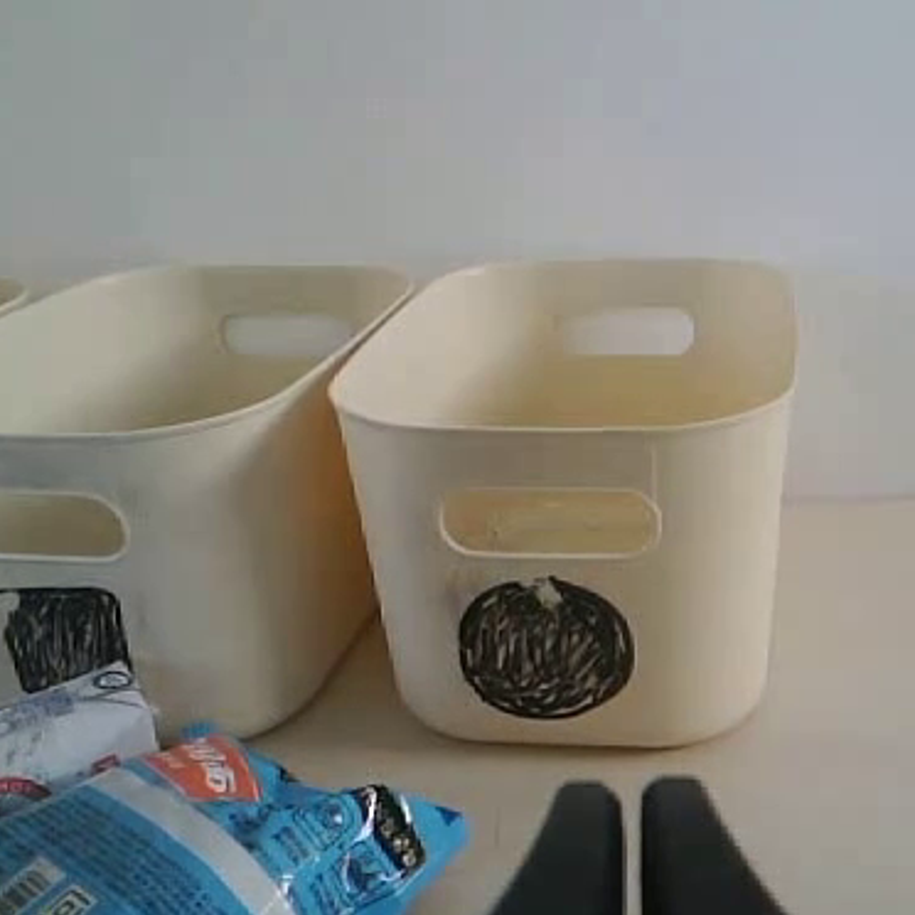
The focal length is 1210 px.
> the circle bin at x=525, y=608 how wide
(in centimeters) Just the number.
15.5
